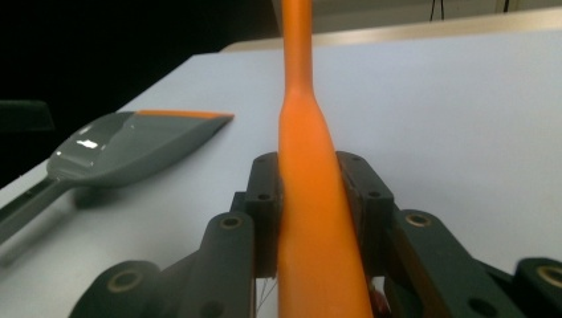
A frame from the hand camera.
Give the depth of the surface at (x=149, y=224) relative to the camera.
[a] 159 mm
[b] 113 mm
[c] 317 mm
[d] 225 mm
[d]
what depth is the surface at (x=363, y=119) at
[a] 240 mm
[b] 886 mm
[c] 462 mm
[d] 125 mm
[a]
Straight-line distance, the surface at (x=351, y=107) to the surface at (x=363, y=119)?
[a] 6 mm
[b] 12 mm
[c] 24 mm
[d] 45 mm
[c]
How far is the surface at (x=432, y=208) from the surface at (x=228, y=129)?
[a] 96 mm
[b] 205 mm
[b]
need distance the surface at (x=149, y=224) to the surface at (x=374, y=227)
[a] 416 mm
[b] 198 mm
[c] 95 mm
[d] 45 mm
[b]
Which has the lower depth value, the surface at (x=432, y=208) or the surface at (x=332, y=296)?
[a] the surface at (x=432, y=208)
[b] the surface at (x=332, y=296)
[b]
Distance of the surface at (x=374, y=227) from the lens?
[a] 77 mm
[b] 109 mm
[a]
